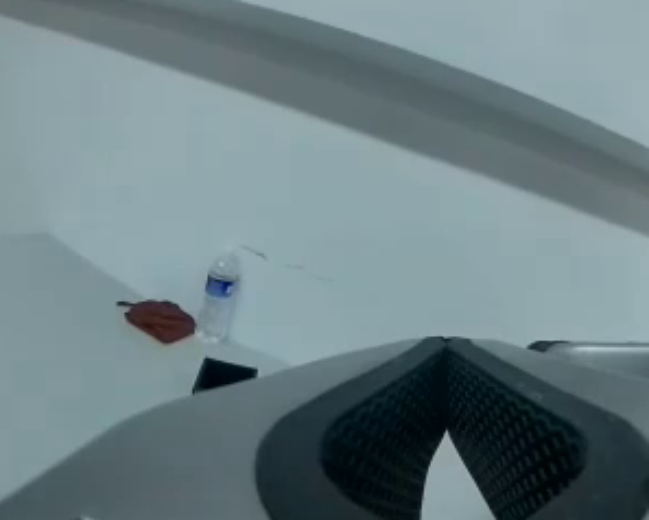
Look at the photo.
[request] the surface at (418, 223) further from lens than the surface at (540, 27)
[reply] yes
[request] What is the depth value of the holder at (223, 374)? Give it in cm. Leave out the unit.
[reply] 52.9
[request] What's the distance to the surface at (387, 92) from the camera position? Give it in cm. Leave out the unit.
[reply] 60.0
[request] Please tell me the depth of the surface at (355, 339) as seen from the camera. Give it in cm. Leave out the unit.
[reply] 74.9
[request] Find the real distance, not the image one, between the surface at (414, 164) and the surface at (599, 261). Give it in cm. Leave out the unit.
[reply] 46.8
